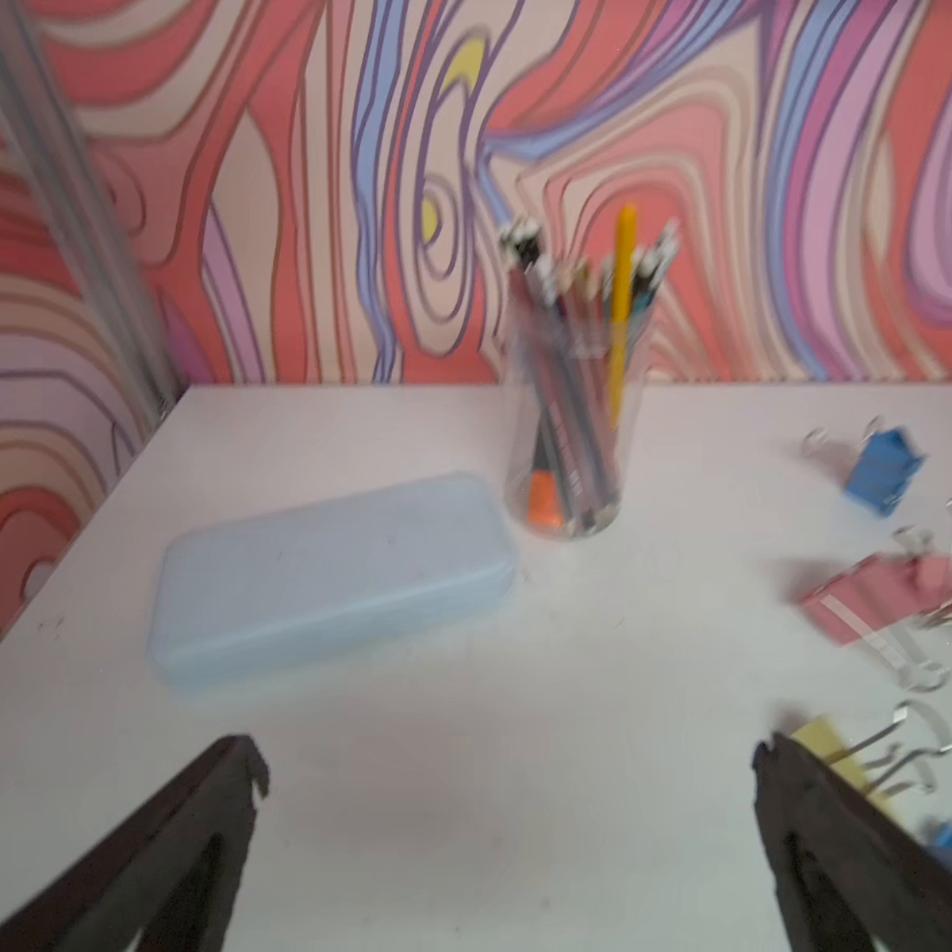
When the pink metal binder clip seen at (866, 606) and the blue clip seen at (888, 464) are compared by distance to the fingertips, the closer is the pink metal binder clip.
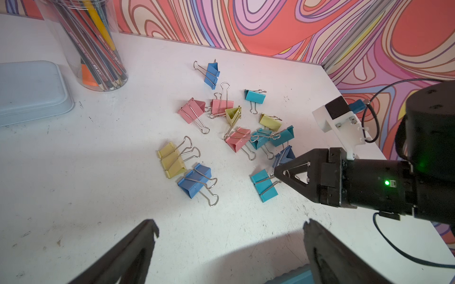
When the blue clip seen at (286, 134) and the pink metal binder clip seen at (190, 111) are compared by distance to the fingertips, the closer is the pink metal binder clip.
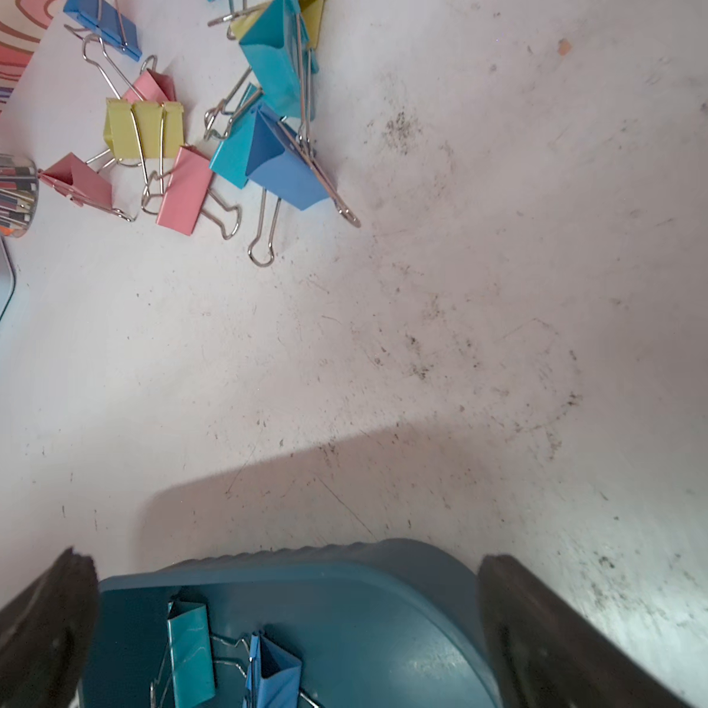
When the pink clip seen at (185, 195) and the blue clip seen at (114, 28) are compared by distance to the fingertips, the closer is the pink clip.
